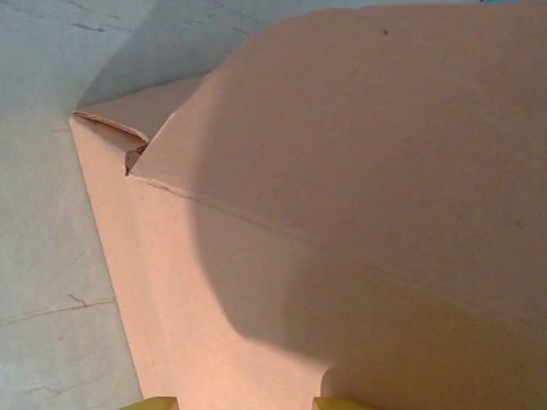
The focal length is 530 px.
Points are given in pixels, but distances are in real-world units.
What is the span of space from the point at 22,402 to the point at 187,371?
6.0 cm

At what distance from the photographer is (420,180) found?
70 millimetres

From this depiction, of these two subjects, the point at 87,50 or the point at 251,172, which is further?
the point at 87,50

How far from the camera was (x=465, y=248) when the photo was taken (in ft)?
0.21

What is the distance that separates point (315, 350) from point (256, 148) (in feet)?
0.11

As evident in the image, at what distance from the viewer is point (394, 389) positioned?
0.07 m

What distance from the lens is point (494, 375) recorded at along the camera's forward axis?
0.206ft

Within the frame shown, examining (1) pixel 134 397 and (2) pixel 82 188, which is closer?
(2) pixel 82 188

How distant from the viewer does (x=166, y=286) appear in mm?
114

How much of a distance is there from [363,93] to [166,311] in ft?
0.23

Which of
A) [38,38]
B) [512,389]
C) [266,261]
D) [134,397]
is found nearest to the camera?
[512,389]

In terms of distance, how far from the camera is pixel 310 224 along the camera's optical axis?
0.251 feet

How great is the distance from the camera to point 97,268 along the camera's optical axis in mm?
156

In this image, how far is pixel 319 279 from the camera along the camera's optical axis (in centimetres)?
7.7

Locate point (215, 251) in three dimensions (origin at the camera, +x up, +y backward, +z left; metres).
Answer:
(-0.008, -0.093, 0.010)

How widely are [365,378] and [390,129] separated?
0.120ft

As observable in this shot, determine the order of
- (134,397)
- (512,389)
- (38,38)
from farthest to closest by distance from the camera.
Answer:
(134,397) > (38,38) > (512,389)

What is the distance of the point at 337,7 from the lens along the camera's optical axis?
0.20m

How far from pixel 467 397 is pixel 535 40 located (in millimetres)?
45

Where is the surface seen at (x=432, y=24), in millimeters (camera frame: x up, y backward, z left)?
(25, -75, -22)

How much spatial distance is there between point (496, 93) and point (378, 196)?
0.063ft

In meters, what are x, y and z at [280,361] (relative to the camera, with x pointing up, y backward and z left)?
(-0.028, -0.093, -0.001)

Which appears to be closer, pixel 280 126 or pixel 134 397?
pixel 280 126
